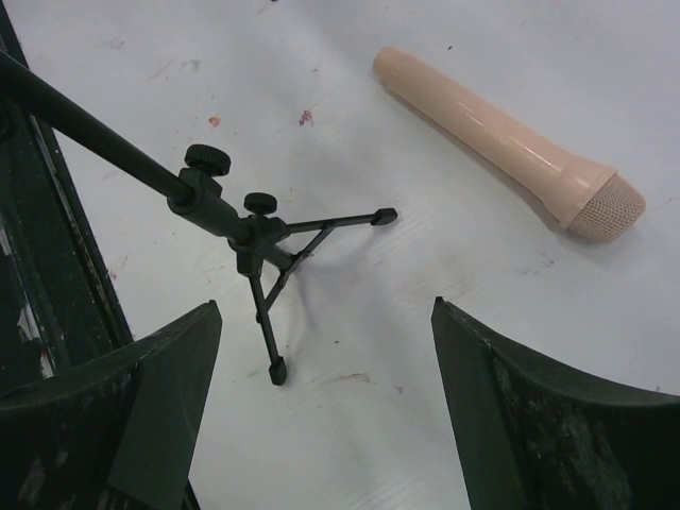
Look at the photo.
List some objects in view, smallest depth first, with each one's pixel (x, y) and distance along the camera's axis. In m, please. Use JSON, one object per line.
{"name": "black metal tripod stand", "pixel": [194, 196], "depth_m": 0.193}
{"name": "beige microphone", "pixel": [589, 199], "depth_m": 0.269}

